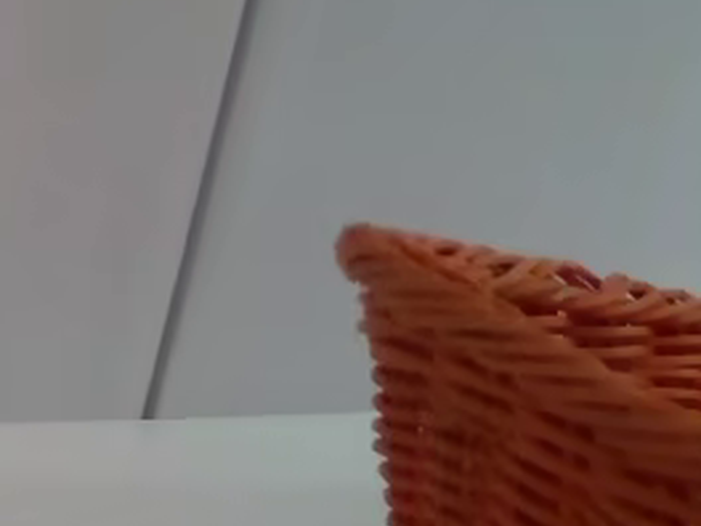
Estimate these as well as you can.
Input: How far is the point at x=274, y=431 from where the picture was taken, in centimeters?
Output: 50.2
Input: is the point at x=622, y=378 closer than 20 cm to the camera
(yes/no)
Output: no
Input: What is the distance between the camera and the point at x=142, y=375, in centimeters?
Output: 47.1
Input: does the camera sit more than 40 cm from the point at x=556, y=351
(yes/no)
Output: no
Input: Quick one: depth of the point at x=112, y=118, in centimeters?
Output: 43.1
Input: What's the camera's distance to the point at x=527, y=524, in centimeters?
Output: 27.5
